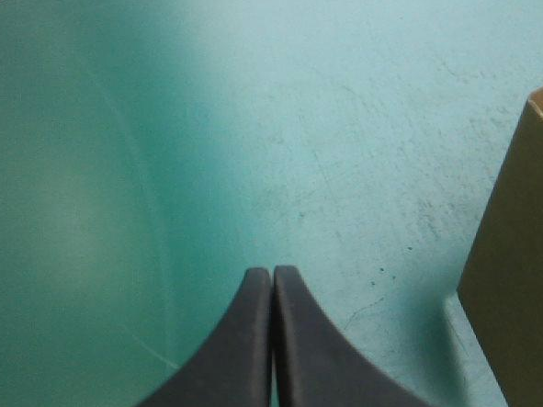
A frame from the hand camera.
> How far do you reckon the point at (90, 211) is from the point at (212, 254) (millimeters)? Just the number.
113
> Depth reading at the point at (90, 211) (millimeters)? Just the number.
385
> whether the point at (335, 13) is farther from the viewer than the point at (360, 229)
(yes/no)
Yes
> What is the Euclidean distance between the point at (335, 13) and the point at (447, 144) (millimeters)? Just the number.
181
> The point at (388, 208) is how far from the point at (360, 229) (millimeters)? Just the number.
30
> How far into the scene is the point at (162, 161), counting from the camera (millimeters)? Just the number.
400
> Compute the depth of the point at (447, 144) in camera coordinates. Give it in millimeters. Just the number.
394
